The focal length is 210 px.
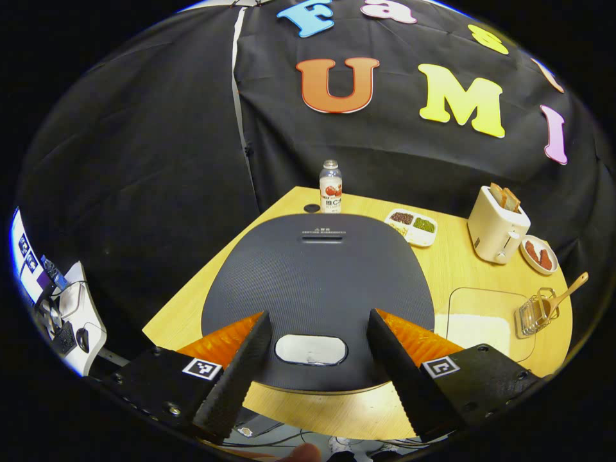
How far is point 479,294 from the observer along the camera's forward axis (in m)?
0.293

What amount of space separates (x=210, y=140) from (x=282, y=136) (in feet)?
0.985

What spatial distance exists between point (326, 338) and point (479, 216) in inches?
20.19

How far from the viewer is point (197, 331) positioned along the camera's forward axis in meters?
0.307

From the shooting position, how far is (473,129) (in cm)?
42.7

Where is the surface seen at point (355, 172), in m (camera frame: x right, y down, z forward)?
(0.170, -0.239, 0.698)

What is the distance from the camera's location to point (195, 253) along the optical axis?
2.727 ft

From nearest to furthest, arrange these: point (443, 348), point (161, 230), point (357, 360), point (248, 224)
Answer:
1. point (443, 348)
2. point (357, 360)
3. point (161, 230)
4. point (248, 224)

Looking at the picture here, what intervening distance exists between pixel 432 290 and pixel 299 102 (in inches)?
31.20

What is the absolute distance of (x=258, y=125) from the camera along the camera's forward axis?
742 mm

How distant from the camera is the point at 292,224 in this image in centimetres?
25.6

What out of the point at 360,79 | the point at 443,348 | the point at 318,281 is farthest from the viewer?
the point at 360,79

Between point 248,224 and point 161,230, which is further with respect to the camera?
point 248,224

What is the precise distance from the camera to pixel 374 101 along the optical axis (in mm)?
535

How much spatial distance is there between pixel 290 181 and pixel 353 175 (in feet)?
0.898

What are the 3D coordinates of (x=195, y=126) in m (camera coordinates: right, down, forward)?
(-0.450, -0.458, 0.613)

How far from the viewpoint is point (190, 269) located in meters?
0.824

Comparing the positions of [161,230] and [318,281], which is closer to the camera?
[318,281]

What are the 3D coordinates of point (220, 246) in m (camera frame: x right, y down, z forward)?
(-0.433, 0.083, 0.943)

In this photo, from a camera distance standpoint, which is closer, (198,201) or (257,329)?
(257,329)

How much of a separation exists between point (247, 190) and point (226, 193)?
118mm

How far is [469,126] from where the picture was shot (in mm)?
431
